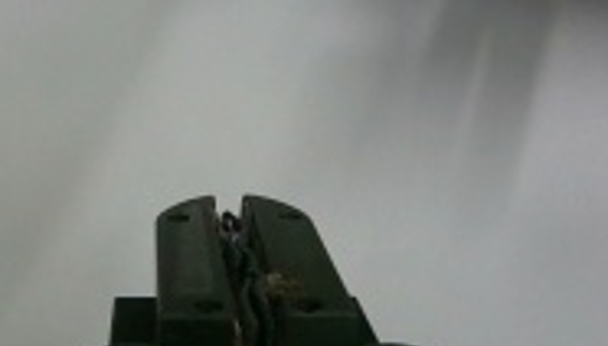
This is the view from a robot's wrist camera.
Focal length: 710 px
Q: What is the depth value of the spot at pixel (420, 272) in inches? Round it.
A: ~9 in
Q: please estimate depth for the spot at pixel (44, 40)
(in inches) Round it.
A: ~9 in
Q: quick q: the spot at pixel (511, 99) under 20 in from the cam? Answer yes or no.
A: Yes
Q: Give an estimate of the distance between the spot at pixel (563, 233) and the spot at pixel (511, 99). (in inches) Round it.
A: ~2 in
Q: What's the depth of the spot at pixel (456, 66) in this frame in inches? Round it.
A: ~11 in
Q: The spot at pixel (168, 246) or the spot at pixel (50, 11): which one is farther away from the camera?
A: The spot at pixel (50, 11)
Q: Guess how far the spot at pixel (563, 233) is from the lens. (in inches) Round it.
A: ~10 in
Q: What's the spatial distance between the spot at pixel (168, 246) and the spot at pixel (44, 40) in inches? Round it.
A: ~6 in
